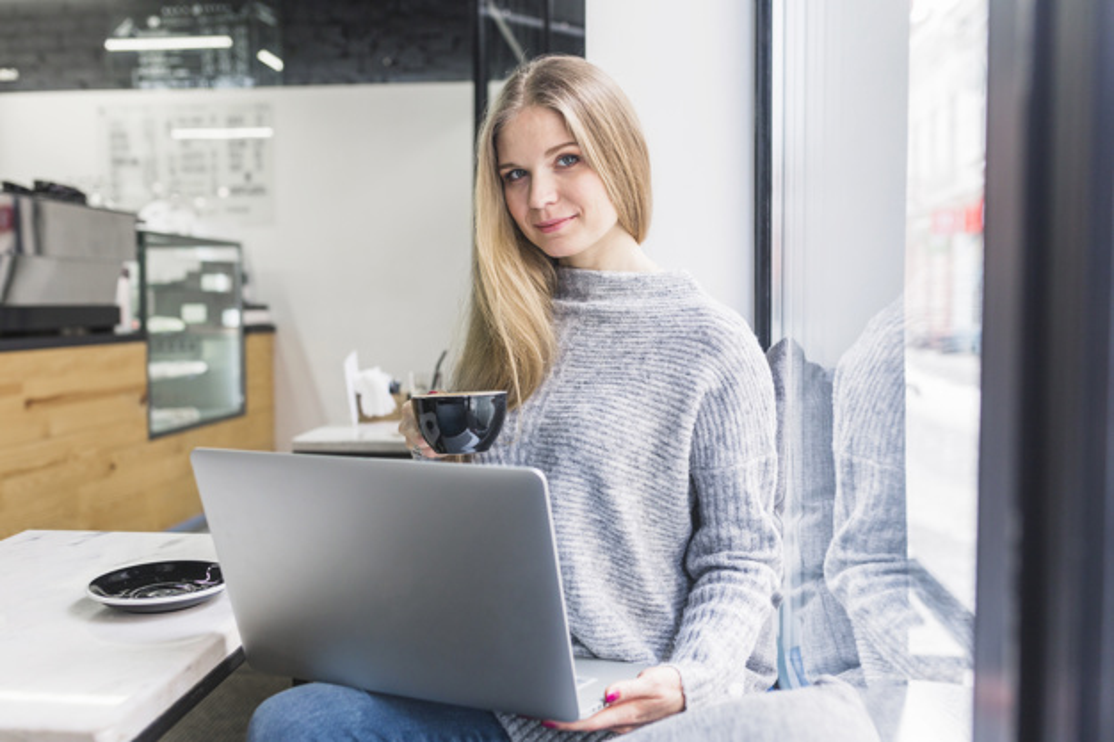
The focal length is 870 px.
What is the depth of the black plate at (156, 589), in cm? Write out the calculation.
Endpoints: (88, 594), (224, 579)
Actual span ≈ 15.9 cm
Span in the image = sqrt((224 - 88)^2 + (594 - 579)^2) = 137 px
Depth = focal length * actual span / span in the image = 870 * 15.9 / 137 = 101.0 cm
